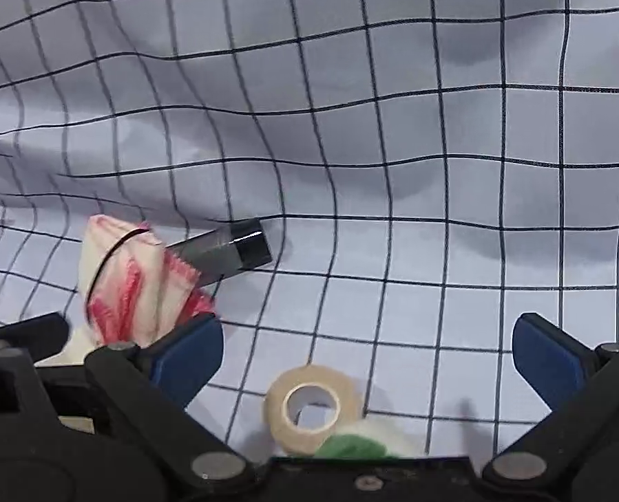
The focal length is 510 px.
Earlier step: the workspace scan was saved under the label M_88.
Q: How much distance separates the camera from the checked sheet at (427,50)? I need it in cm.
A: Somewhere near 23.9 cm.
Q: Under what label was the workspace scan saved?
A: M_88
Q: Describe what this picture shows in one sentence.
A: An open black gripper with blue pads reaches over a white cloth with a dark grid pattern, on which lie a beige ring-shaped roll, a grey cylinder with a black end, a bundled red-and-white cloth and a partly hidden green-and-white item.
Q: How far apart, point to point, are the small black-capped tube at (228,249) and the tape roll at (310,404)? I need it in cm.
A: The distance is about 10.4 cm.
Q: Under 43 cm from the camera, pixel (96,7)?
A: yes
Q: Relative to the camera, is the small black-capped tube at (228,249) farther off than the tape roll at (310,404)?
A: yes
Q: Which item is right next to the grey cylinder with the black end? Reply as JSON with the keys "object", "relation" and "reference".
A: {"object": "bundled red-and-white cloth", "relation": "next to", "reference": "grey cylinder with black end"}
